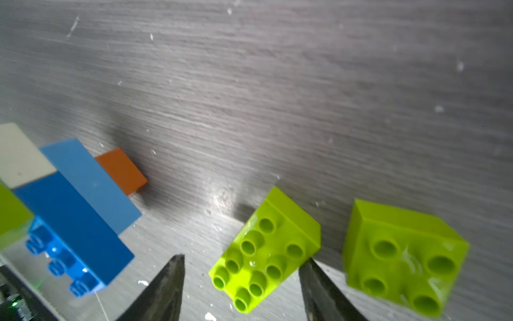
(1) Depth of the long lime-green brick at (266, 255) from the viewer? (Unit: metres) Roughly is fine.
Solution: 0.09 m
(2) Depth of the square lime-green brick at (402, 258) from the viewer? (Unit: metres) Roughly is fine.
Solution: 0.07 m
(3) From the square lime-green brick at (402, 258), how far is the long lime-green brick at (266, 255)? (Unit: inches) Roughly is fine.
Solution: 2 in
